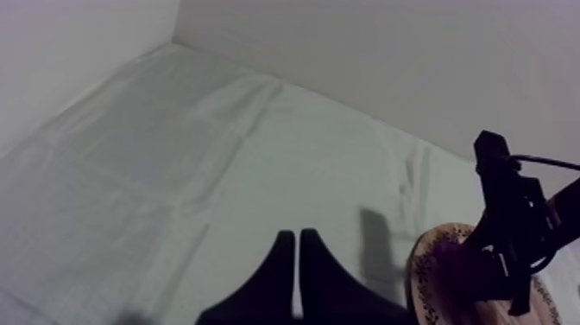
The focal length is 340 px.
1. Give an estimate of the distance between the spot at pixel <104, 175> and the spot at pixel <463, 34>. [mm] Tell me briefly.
Around 660 mm.
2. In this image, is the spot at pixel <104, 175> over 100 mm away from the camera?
yes
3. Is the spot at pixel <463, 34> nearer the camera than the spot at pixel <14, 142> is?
no
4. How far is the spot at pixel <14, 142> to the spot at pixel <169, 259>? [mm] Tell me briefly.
About 278 mm.
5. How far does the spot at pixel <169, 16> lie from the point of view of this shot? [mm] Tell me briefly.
Depth: 622 mm.
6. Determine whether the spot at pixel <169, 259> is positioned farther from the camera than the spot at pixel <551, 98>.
no
